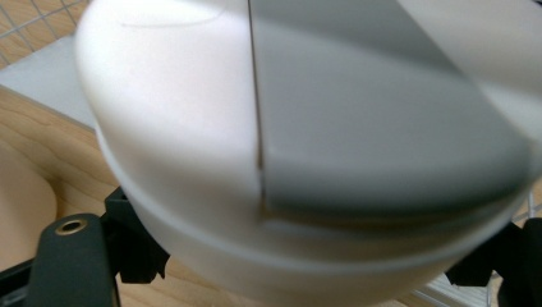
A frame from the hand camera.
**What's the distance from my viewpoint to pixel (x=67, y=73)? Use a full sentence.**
The z-distance from the camera to pixel (x=67, y=73) is 243 millimetres.

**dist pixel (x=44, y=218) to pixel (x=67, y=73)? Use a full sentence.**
As the crow flies, pixel (x=44, y=218) to pixel (x=67, y=73) is 145 millimetres.

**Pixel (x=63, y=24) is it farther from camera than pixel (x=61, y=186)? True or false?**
true

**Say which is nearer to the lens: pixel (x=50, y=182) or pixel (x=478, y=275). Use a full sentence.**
Of pixel (x=50, y=182) and pixel (x=478, y=275), the shallower in depth is pixel (x=478, y=275).

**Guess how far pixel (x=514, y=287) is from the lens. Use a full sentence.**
Seen from the camera, pixel (x=514, y=287) lies at a depth of 64 millimetres.

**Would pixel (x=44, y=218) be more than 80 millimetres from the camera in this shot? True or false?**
true

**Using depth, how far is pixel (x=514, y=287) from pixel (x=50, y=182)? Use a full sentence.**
Going straight from pixel (x=514, y=287) to pixel (x=50, y=182) covers 244 millimetres.

